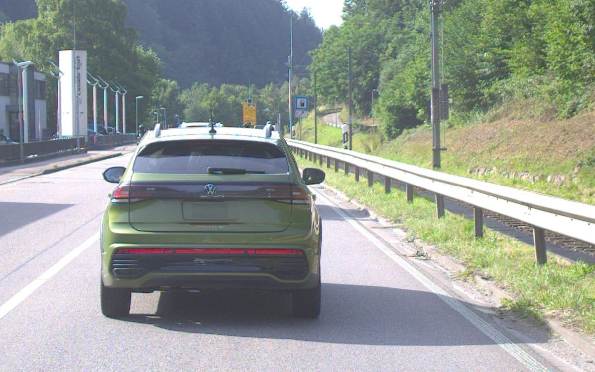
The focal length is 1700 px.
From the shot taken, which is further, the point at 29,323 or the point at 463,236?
the point at 463,236

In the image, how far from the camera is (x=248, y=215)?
1232 cm

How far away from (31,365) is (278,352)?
74.9 inches

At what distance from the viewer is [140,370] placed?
1058 centimetres

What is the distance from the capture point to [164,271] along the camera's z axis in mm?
12195

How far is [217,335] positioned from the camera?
40.9 feet

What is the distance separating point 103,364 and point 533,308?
13.6ft

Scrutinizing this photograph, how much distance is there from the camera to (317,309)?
1228 cm

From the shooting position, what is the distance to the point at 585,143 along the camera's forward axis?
2269 inches

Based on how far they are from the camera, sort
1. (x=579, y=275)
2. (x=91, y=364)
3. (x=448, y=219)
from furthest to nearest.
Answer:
(x=448, y=219) → (x=579, y=275) → (x=91, y=364)

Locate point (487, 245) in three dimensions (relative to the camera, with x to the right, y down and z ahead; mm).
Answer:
(2146, 670, 19290)

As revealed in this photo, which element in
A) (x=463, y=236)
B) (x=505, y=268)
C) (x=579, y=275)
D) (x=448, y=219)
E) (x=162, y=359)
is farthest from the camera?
(x=448, y=219)

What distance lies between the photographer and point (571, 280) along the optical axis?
47.5 feet

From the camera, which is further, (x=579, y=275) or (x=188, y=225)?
(x=579, y=275)

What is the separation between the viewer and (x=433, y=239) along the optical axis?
71.1 ft

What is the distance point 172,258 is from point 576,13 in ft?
192

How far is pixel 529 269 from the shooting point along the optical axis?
16489 mm

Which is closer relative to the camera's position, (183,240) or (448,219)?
(183,240)

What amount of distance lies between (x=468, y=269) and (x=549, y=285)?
3.53m

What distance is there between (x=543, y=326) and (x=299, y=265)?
2098mm

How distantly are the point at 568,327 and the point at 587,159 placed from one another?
41.4 m

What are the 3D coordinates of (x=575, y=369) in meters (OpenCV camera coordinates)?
(1.77, 1.16, 10.92)

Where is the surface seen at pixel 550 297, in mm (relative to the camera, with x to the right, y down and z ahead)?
(2088, 914, 14162)
